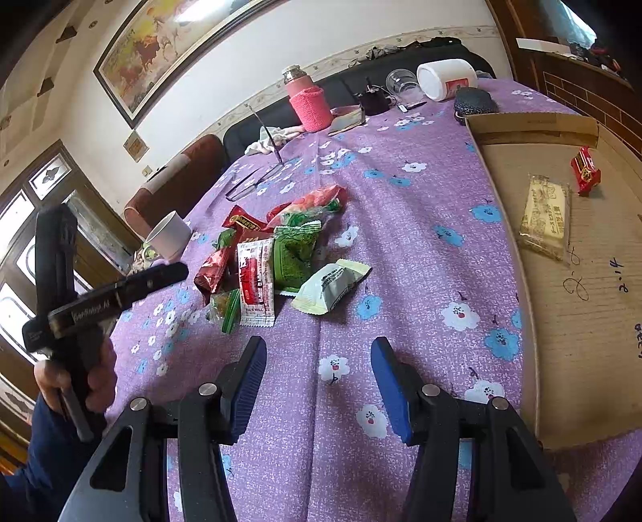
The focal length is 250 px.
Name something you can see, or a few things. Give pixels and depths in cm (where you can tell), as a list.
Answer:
- small red packet (584, 169)
- yellow biscuit pack (545, 217)
- cardboard tray (581, 321)
- pale green packet (330, 285): 16.2 cm

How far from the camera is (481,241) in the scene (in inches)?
5.70

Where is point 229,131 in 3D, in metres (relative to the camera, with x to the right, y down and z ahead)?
(-0.653, -1.095, 1.528)

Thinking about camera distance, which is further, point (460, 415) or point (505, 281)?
point (505, 281)

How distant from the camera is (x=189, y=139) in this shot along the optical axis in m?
1.71

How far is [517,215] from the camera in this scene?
137 mm

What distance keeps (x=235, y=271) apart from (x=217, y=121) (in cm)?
195.7

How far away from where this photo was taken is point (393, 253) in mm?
176

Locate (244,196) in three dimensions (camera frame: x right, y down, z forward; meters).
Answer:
(-0.133, -0.149, 0.425)

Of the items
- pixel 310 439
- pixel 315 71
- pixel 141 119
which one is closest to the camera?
pixel 310 439

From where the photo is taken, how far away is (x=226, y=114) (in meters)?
1.52

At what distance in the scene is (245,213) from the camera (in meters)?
0.29

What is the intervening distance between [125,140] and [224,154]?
1.39 metres

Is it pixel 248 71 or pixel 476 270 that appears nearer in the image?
pixel 476 270

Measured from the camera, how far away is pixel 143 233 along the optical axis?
1219mm

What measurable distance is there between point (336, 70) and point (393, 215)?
1632 mm

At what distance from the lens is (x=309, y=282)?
0.557 feet

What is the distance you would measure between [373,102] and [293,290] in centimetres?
47.2
